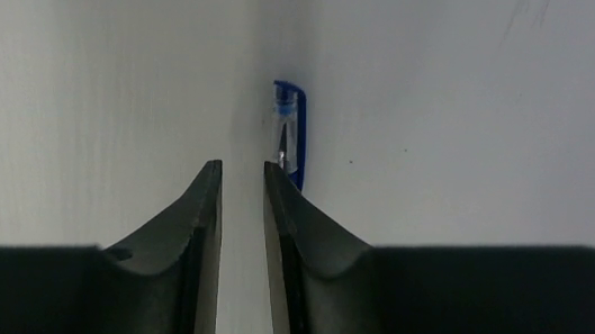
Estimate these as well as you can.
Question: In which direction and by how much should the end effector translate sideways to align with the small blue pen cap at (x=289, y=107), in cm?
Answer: right: 1.7 cm

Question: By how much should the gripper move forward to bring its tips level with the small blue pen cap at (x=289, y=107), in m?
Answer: 0.026 m

